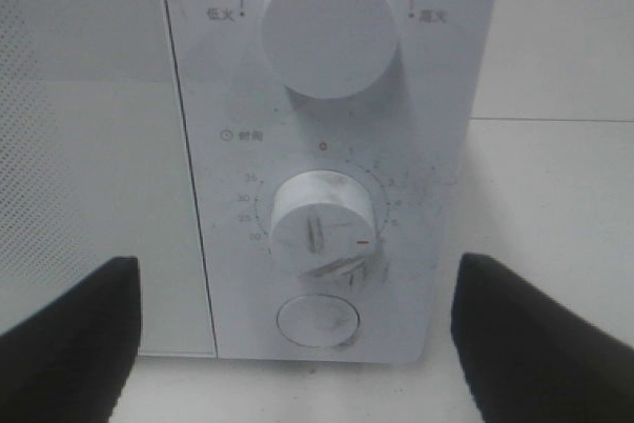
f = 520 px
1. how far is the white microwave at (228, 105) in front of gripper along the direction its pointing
6.4 cm
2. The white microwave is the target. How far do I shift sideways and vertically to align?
2.1 cm left and 2.7 cm up
